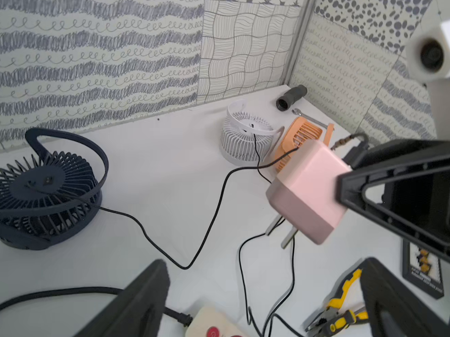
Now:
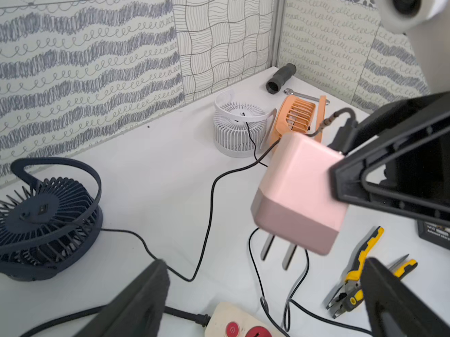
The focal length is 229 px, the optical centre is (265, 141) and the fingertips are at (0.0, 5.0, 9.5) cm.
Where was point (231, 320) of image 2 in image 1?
[213, 325]
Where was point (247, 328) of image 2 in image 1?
[227, 335]
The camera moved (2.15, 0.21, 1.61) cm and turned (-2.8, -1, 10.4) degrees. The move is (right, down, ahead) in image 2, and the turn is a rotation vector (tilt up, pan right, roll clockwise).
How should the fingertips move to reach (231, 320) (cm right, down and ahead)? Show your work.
Same point in image 1: (213, 325)
Lens distortion: small, but non-square pixels can throw off triangulation
Depth ≈ 29.1 cm
Right of the camera ≈ -4.3 cm
Down from the camera ≈ 21.3 cm
Offset = (right, down, depth) - fingertips = (-4.3, 21.3, 29.1) - (0.0, 5.0, 9.5) = (-4.3, 16.3, 19.6) cm
Between the fingers? no
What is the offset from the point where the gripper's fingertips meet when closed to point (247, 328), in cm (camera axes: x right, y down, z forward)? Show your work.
Same point in image 1: (227, 335)
Lens distortion: small, but non-square pixels can throw off triangulation
Depth ≈ 28.7 cm
Right of the camera ≈ -2.3 cm
Down from the camera ≈ 21.9 cm
Offset = (right, down, depth) - fingertips = (-2.3, 21.9, 28.7) - (0.0, 5.0, 9.5) = (-2.3, 16.9, 19.2) cm
Between the fingers? no
